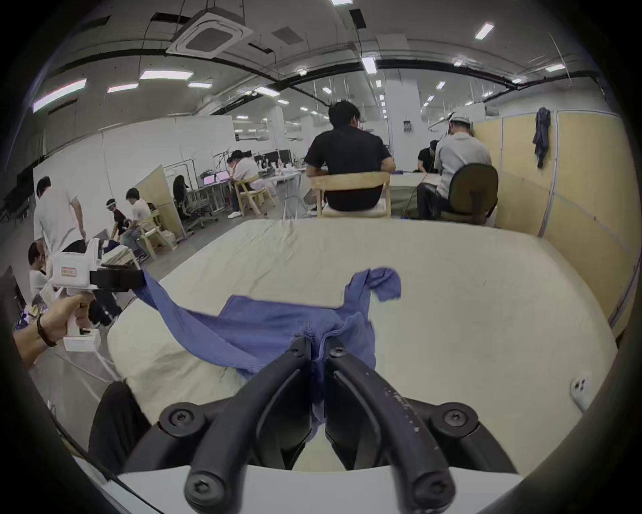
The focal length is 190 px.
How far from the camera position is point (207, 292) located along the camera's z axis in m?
0.599

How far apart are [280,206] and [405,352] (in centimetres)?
351.8

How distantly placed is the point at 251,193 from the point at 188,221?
1.533 meters

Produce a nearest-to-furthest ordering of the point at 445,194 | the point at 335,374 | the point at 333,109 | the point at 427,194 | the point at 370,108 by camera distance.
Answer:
the point at 335,374 → the point at 333,109 → the point at 445,194 → the point at 427,194 → the point at 370,108

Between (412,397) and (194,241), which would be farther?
(194,241)

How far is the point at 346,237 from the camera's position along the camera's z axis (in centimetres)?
81.9

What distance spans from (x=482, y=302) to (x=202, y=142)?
6467mm

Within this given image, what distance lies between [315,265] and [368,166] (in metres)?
0.773

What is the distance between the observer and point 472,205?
99.7 centimetres

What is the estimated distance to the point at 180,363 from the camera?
35.1 cm

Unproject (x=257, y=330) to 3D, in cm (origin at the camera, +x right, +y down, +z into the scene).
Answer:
(-15.8, 17.9, 43.1)

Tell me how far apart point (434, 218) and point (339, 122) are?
41.25 inches

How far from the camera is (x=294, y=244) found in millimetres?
826

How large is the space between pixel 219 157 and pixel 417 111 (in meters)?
6.052

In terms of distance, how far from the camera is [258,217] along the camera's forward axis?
3118 mm

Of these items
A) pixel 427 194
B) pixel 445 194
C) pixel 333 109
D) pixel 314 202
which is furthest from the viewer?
pixel 314 202

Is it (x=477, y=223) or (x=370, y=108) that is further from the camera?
(x=370, y=108)

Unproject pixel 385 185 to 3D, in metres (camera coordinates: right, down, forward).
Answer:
(0.428, -0.488, 1.172)

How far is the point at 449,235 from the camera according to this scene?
718 mm

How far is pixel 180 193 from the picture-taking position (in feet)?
8.958

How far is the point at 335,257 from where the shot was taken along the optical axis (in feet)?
2.260

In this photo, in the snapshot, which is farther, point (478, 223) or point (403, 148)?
point (403, 148)

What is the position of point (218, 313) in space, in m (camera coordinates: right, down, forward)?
(-0.314, 0.168, 0.508)
